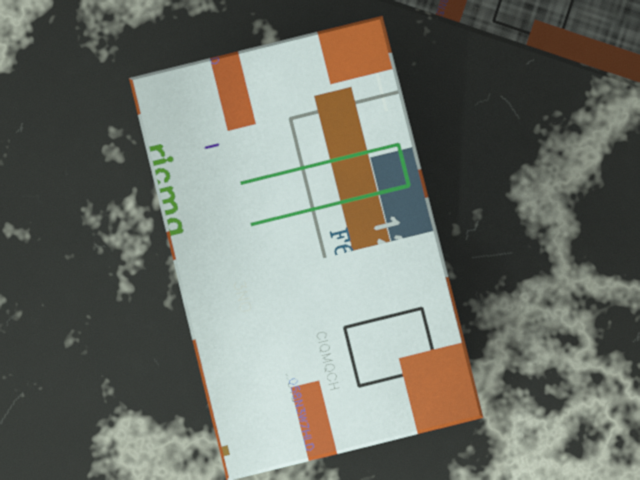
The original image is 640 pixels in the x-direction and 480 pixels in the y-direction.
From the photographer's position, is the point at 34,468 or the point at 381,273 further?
the point at 34,468

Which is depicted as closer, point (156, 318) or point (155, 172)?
point (155, 172)

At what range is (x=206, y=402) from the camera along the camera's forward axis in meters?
0.638

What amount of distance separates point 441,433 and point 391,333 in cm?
15.2

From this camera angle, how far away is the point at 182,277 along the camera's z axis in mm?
491

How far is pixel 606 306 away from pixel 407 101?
8.8 centimetres

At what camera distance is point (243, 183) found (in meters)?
0.493

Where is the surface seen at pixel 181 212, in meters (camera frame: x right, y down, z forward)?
(-0.033, -0.007, 0.493)

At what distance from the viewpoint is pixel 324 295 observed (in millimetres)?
491

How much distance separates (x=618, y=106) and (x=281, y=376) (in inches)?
7.83

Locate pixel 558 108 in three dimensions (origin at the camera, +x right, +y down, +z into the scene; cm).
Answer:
(7.4, -4.1, 64.4)

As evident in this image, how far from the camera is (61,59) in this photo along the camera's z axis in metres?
0.646

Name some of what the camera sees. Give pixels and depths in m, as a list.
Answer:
- box (305, 248): 0.492 m

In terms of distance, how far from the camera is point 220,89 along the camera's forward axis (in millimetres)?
495

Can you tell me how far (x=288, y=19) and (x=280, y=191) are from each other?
0.164m

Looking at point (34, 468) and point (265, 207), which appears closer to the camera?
point (265, 207)

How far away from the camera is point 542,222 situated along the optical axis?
2.103ft

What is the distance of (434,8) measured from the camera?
1512 mm
